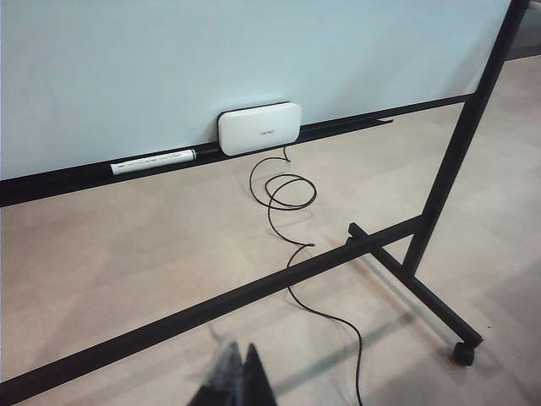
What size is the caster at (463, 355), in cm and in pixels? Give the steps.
True size ≈ 6.2 cm
Edge pixels: (463, 342), (463, 365)
Apparent size = 365 − 342 = 23 px
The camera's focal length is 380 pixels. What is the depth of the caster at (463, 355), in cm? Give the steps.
Depth = focal length × true size / apparent size = 380 × 6.2 / 23 = 102.4 cm
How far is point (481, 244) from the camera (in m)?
1.474
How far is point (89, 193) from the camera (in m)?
1.554
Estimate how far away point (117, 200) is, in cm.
153.2
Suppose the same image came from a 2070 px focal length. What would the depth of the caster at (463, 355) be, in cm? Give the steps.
Depth = focal length × true size / apparent size = 2070 × 6.2 / 23 = 558.0 cm
